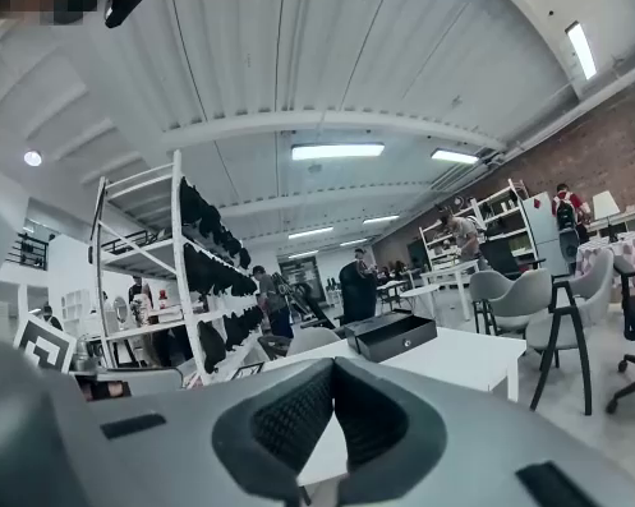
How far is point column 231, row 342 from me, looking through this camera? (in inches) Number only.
45
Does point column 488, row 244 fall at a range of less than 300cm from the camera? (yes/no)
Yes
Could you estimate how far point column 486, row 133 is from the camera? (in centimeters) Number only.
243
